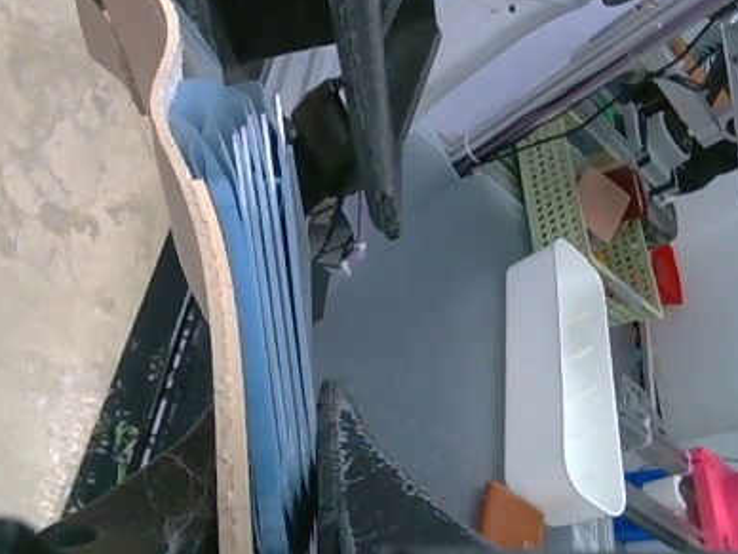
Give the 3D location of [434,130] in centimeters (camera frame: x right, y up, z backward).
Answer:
(8.6, 19.5, -98.9)

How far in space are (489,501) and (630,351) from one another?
2507 millimetres

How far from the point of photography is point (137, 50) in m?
0.12

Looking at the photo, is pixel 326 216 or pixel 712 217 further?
pixel 712 217

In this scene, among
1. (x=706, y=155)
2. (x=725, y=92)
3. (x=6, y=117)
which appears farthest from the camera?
(x=706, y=155)

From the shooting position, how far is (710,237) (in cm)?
311.7

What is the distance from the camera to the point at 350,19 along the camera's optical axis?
131mm

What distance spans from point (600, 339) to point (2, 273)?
26.11 inches

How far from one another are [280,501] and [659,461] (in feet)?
3.47

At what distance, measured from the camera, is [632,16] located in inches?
32.94

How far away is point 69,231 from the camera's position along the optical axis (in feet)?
1.76

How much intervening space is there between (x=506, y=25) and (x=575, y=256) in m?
0.47

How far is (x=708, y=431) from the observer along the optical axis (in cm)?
269.0

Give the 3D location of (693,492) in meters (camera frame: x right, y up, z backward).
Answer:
(0.442, -0.294, -1.030)

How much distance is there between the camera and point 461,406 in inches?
30.75

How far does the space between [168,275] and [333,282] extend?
0.598ft

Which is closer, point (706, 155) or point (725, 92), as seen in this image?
point (725, 92)

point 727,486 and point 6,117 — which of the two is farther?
point 727,486

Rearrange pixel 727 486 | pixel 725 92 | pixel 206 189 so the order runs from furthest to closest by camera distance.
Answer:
pixel 727 486 > pixel 725 92 > pixel 206 189

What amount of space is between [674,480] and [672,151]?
2.359 ft

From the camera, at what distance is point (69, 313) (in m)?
0.51

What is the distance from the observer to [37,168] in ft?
1.77

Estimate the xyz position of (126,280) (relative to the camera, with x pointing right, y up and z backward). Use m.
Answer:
(-0.186, -0.003, -0.557)
